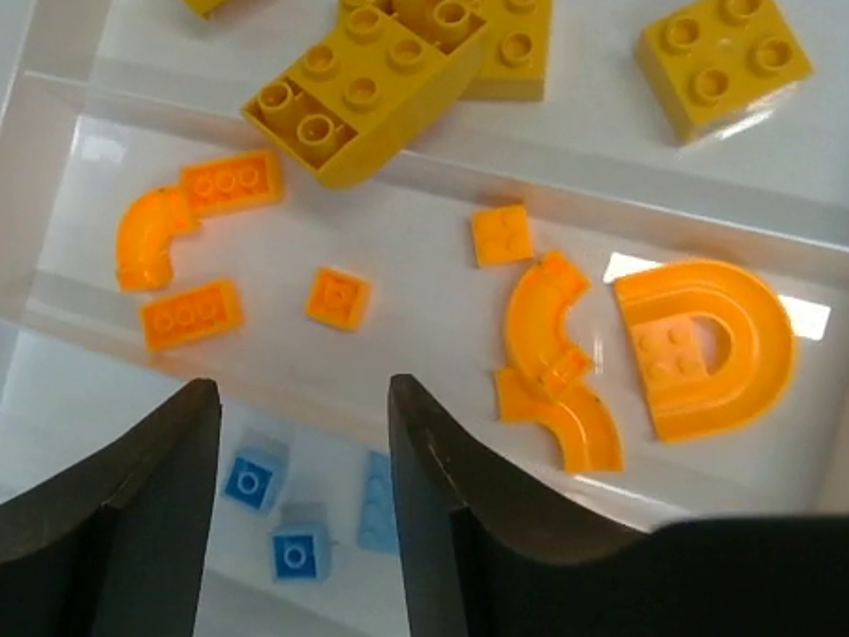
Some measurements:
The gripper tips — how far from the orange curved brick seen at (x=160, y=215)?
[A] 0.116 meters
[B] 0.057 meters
[A] 0.116 meters
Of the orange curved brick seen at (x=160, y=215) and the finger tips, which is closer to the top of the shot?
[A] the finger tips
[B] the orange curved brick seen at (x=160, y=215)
[B] the orange curved brick seen at (x=160, y=215)
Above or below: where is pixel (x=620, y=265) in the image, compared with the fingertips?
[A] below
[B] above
[B] above
